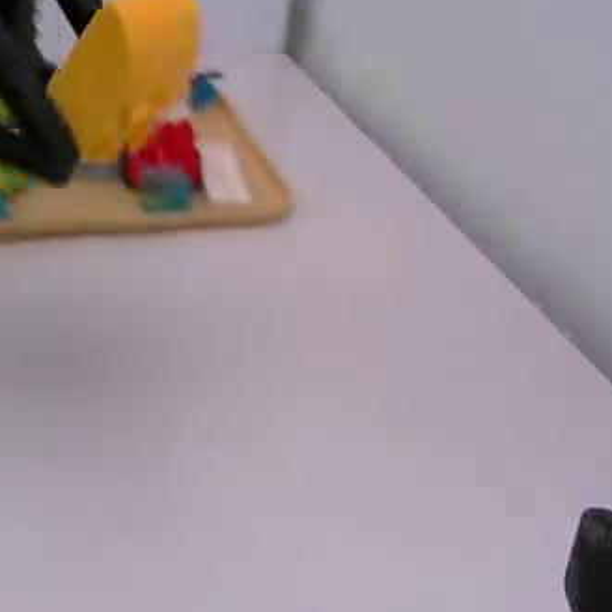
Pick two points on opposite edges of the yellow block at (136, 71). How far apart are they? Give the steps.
Physical size ≈ 3.4 cm
Opposite edges: (86, 28), (173, 104)
Apparent size = sqrt((173 - 86)^2 + (104 - 28)^2) = 116 px
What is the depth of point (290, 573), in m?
0.323
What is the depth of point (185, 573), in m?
0.317
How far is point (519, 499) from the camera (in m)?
0.371
